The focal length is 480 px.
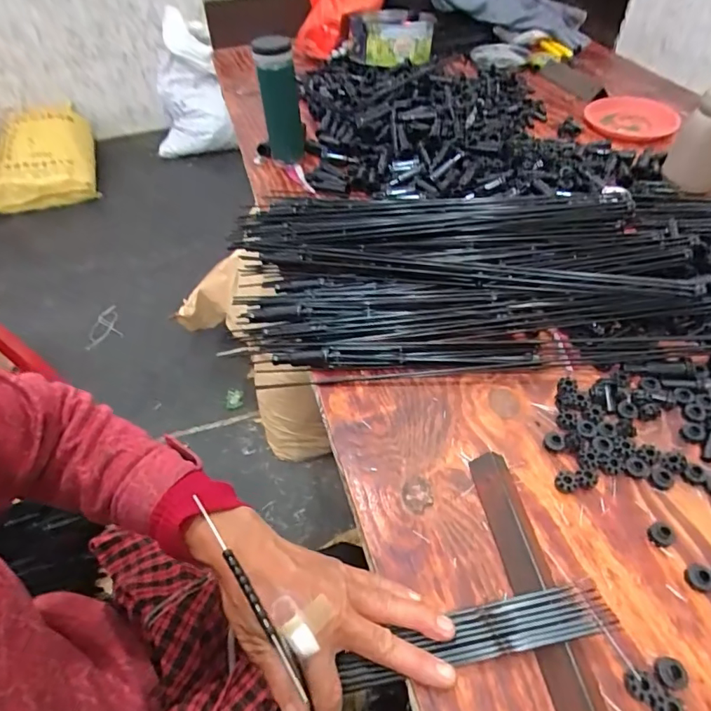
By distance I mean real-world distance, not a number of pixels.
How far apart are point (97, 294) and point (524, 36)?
6.466 feet

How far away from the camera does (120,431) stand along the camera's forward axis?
16.27 inches

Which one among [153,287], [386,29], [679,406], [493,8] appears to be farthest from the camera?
[153,287]

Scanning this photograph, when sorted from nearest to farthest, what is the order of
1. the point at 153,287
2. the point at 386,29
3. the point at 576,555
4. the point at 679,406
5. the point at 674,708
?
1. the point at 674,708
2. the point at 576,555
3. the point at 679,406
4. the point at 386,29
5. the point at 153,287

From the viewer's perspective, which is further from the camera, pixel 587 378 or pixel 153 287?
pixel 153 287

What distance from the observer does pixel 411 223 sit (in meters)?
0.676

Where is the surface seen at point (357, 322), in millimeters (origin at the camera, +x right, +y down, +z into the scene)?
(3, -38, 554)

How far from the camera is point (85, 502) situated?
0.387 metres

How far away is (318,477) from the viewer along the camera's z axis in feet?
4.298

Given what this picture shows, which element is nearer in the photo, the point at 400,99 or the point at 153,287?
the point at 400,99

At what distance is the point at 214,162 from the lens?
8.469 feet

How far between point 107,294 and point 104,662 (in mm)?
2013

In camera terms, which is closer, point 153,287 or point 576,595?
point 576,595

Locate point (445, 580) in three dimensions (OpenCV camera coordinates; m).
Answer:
(0.073, 0.183, 0.388)

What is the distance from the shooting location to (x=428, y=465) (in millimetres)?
453

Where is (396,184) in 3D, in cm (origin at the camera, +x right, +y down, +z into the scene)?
(6.7, -27.9, 77.8)

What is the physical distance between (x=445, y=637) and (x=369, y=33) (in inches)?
46.08

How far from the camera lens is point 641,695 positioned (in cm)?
32.6

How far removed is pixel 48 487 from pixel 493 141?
769 mm

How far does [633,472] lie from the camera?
437 mm

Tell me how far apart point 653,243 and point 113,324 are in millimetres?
1802

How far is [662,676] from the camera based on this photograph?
0.337m

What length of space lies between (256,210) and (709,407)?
0.625m
